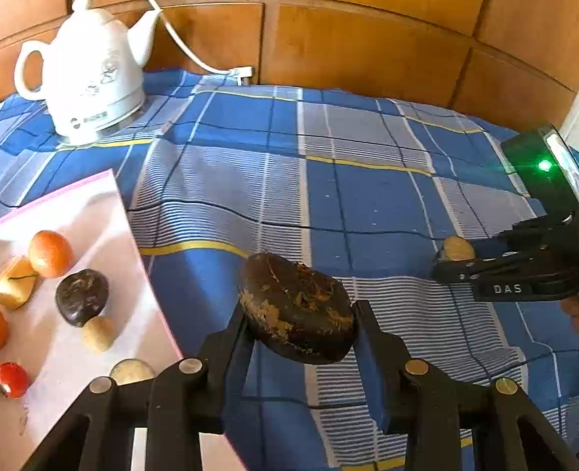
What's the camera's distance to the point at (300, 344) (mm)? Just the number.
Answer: 94
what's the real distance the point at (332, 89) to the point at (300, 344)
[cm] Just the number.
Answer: 52.6
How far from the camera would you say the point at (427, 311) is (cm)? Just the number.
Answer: 22.9
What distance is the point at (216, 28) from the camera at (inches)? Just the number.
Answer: 16.6
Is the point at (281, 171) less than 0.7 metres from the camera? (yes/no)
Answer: yes
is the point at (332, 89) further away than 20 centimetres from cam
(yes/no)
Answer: yes
